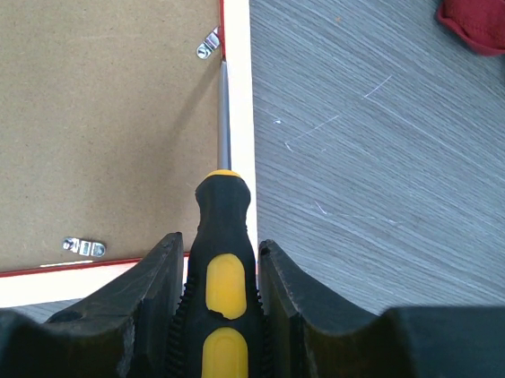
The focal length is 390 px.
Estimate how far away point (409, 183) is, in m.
0.286
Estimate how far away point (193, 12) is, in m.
0.223
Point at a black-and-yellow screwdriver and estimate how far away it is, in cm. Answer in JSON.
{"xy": [218, 365], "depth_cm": 10.0}
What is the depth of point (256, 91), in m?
0.245
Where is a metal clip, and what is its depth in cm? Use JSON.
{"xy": [75, 244], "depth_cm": 21.7}
